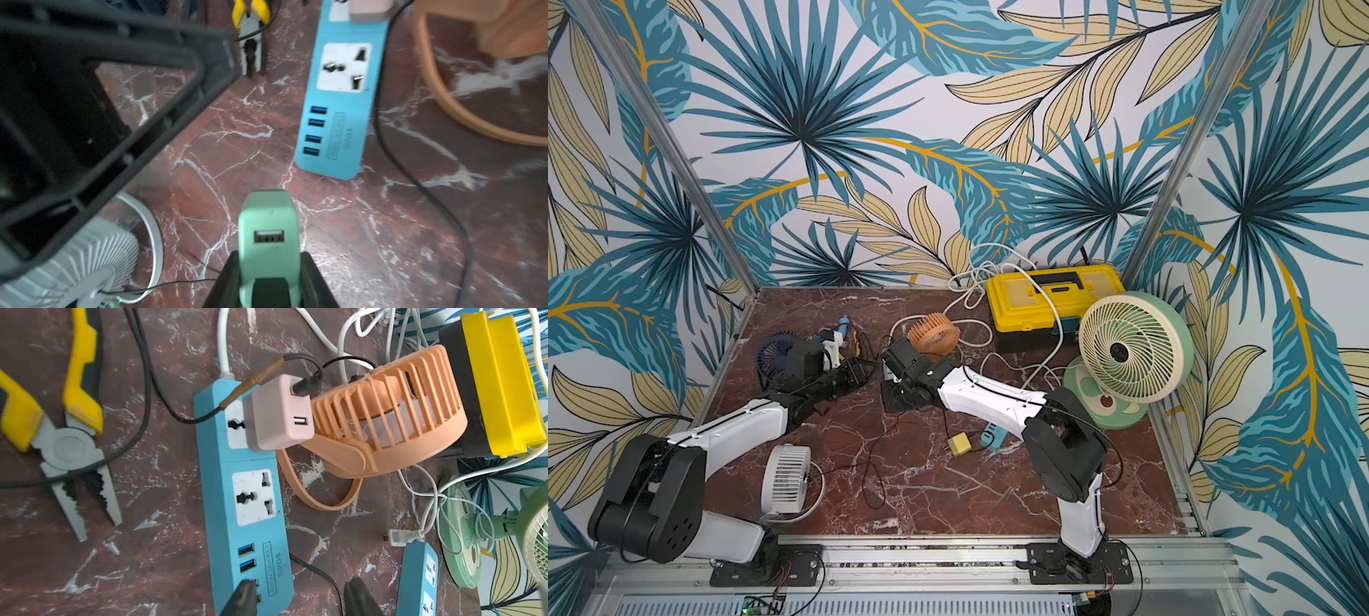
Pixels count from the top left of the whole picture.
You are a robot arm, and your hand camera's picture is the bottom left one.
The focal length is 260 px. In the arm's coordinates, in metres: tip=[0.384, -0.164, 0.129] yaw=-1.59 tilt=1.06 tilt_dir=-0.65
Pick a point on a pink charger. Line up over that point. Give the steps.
Pink charger: pixel (278, 417)
Going straight down, the gripper lands at: (175, 564)
Offset right in the picture ≈ 0.023 m
Offset up in the picture ≈ 0.083 m
Picture right, in the arm's axes = (cos(yaw), sin(yaw)) = (cos(-1.59), sin(-1.59)) = (-0.019, -1.000)
Picture up, in the arm's axes = (-sin(yaw), cos(yaw)) = (1.000, -0.019)
Move = offset right · picture right + offset up · picture up = 0.023 · (-0.019, -1.000) + 0.083 · (1.000, -0.019) = (0.083, -0.025) m
Target = tip + move = (0.384, -0.164) + (0.083, -0.025) = (0.467, -0.189) m
Distance to move = √(0.083² + (-0.025)²) = 0.087 m
Lined up before moving (within 0.02 m)? 0.087 ≥ 0.02, so no
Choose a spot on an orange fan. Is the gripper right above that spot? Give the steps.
Orange fan: pixel (391, 407)
Going straight down, the gripper lands at: (175, 564)
Offset right in the picture ≈ 0.099 m
Offset up in the picture ≈ 0.102 m
Picture right, in the arm's axes = (cos(yaw), sin(yaw)) = (cos(-1.59), sin(-1.59)) = (-0.019, -1.000)
Picture up, in the arm's axes = (-sin(yaw), cos(yaw)) = (1.000, -0.019)
Move = offset right · picture right + offset up · picture up = 0.099 · (-0.019, -1.000) + 0.102 · (1.000, -0.019) = (0.100, -0.101) m
Target = tip + move = (0.384, -0.164) + (0.100, -0.101) = (0.484, -0.265) m
Distance to move = √(0.100² + (-0.101)²) = 0.142 m
Lined up (within 0.02 m)? 0.142 ≥ 0.02, so no
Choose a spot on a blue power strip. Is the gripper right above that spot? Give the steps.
Blue power strip: pixel (243, 492)
Going straight down, the gripper lands at: (175, 564)
Offset right in the picture ≈ 0.029 m
Offset up in the picture ≈ 0.045 m
Picture right, in the arm's axes = (cos(yaw), sin(yaw)) = (cos(-1.59), sin(-1.59)) = (-0.019, -1.000)
Picture up, in the arm's axes = (-sin(yaw), cos(yaw)) = (1.000, -0.019)
Move = offset right · picture right + offset up · picture up = 0.029 · (-0.019, -1.000) + 0.045 · (1.000, -0.019) = (0.044, -0.030) m
Target = tip + move = (0.384, -0.164) + (0.044, -0.030) = (0.428, -0.194) m
Distance to move = √(0.044² + (-0.030)²) = 0.053 m
Lined up (within 0.02 m)? 0.053 ≥ 0.02, so no
